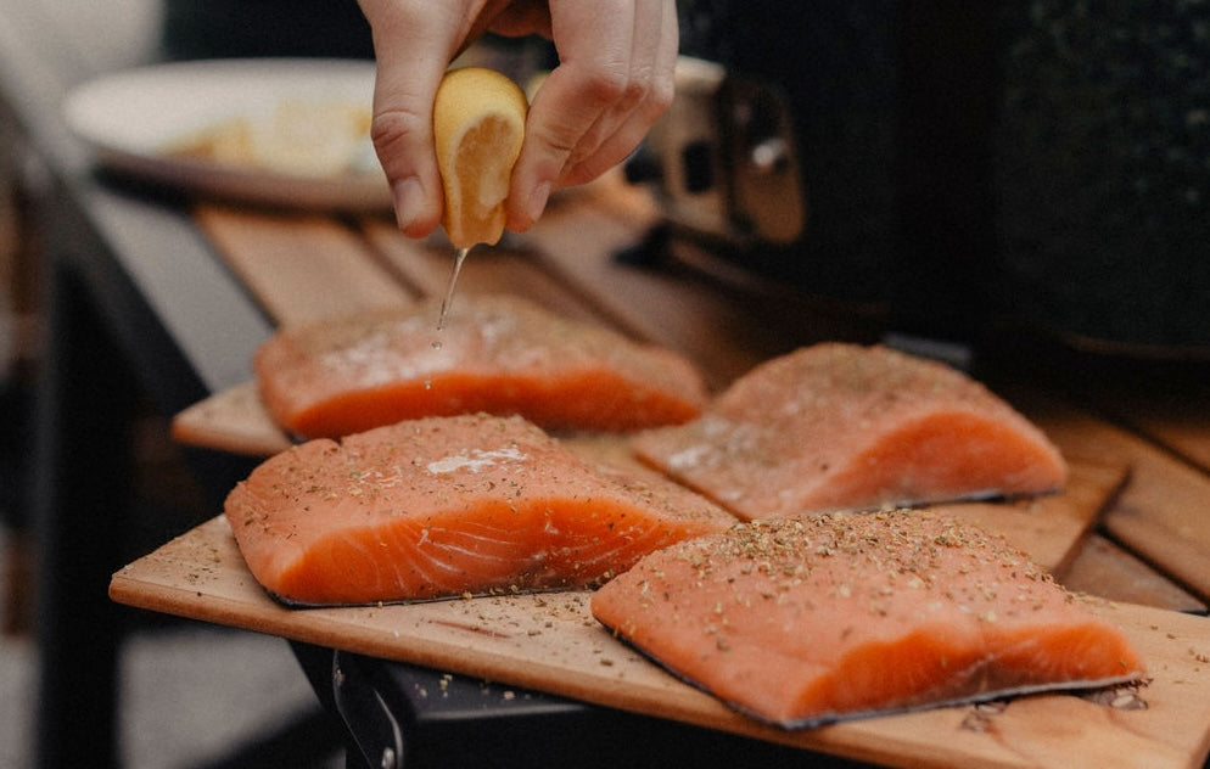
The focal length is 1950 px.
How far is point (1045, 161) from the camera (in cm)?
64.4
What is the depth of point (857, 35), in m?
0.67
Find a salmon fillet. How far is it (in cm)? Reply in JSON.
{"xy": [860, 618], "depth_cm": 47.0}
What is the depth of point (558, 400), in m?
0.66
